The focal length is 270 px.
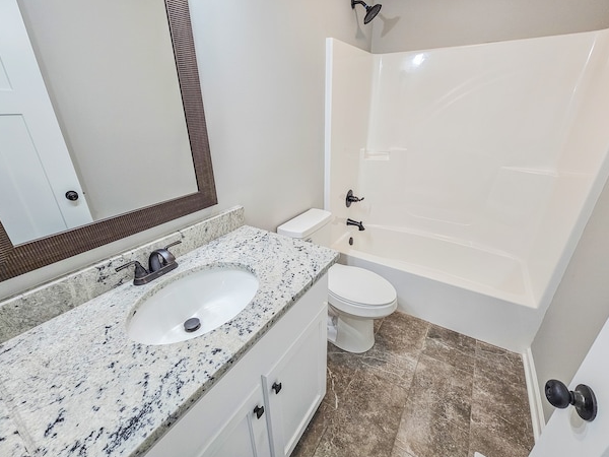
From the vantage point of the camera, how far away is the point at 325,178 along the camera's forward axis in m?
1.92

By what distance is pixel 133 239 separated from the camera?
92cm

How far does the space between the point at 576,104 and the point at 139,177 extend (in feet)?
8.21

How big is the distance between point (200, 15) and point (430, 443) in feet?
6.55

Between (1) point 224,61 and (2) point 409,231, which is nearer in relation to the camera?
(1) point 224,61

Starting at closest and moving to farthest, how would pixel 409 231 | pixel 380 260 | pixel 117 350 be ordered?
pixel 117 350, pixel 380 260, pixel 409 231

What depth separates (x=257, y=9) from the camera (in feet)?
3.75

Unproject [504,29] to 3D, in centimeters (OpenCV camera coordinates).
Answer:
(135, -134, 180)

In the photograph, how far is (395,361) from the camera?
1620 mm

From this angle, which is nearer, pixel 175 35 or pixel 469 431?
pixel 175 35

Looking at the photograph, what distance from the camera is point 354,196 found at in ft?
7.62

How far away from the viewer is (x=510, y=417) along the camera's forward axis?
132cm

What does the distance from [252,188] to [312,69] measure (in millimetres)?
804

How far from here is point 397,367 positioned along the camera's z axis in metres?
1.58

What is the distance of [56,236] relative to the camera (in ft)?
2.41

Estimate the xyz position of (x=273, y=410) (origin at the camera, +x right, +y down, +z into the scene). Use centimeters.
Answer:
(-10, 59, 88)

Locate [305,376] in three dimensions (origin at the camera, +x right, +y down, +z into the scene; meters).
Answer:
(0.00, 0.58, 1.06)

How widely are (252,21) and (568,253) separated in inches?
75.1

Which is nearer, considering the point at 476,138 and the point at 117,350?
the point at 117,350

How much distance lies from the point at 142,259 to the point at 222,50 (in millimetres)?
862

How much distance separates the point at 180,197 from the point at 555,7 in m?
2.45

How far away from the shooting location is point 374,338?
5.75 feet

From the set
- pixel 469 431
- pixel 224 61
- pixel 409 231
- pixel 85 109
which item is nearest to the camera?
pixel 85 109
